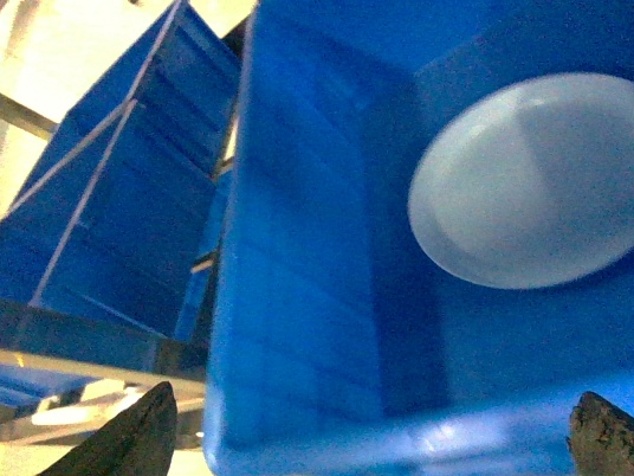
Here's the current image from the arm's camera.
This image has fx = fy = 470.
[request] gripper has to go right for the blue tray @ (298, 284)?
[reply] Nope
[request] gripper has to go right for the deep blue crate @ (332, 308)?
[reply] Nope
[request] What's the remaining forward stroke to the blue tray @ (298, 284) (metres)?
[reply] 0.213 m
